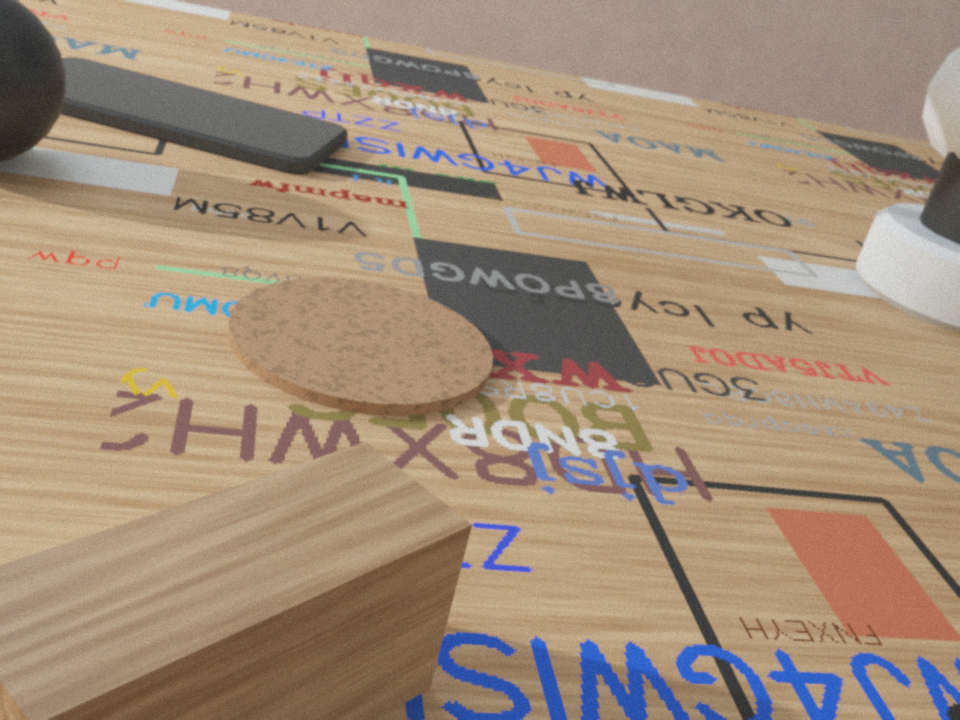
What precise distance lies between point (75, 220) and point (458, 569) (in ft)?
0.813

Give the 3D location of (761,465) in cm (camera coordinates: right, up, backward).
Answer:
(8.8, -3.3, -31.9)

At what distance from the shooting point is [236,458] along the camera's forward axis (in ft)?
0.863

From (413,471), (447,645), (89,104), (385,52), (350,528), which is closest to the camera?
(350,528)

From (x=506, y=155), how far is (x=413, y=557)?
42.2cm

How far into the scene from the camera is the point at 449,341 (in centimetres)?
34.0

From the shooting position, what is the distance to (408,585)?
0.182 metres

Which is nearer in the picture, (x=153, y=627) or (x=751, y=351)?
(x=153, y=627)

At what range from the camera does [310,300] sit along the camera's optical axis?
34.5cm

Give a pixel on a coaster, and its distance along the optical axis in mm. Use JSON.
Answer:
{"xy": [359, 346], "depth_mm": 323}

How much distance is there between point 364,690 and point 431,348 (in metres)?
0.159

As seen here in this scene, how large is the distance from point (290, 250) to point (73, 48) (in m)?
0.282

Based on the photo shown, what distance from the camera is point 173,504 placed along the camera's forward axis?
0.792 feet

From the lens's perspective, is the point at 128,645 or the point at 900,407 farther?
the point at 900,407

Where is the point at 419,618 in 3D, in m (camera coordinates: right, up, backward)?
(-0.011, -0.049, -0.191)

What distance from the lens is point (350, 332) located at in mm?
331

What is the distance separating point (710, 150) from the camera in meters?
0.692

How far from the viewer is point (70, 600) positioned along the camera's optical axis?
0.495 feet
